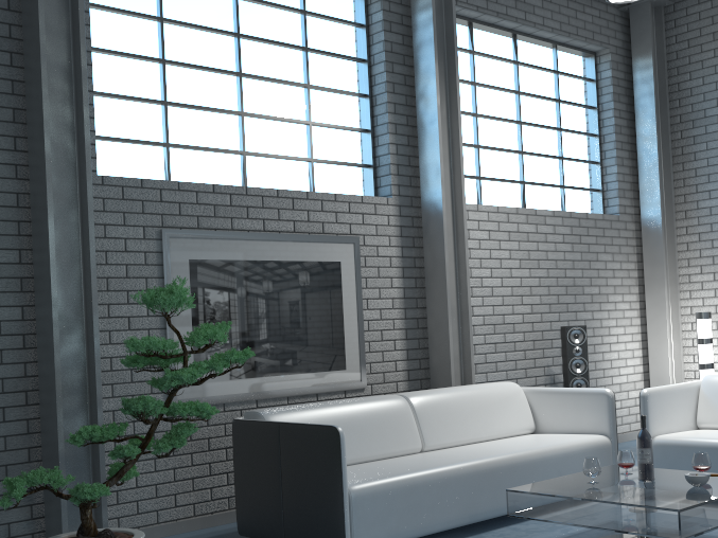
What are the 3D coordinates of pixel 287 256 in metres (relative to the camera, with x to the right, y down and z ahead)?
(-0.44, -0.07, 5.88)

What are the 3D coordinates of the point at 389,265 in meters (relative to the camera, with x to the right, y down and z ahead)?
(0.21, -0.02, 6.48)

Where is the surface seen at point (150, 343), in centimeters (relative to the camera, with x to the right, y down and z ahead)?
(-86, 31, 383)

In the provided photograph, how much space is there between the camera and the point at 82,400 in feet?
15.4

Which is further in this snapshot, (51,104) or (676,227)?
(676,227)

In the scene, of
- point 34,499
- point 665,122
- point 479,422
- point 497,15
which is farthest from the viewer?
point 665,122

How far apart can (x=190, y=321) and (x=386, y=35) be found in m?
2.58

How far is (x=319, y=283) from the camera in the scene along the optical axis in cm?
603

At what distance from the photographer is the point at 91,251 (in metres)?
4.70

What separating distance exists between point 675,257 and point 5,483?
6360mm

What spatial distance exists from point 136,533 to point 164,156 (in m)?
2.43

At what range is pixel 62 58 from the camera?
478 centimetres

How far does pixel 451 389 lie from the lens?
5.80m

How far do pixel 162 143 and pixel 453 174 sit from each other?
2.12 m

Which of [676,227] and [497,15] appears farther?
[676,227]

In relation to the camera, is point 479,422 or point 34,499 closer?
point 34,499

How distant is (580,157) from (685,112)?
103 cm

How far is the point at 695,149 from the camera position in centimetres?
843

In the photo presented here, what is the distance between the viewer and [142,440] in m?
4.00

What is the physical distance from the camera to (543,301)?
24.9ft

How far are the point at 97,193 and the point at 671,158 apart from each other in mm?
5461

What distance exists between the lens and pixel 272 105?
616 centimetres

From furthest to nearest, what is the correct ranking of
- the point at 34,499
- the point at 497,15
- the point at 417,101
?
the point at 497,15 → the point at 417,101 → the point at 34,499
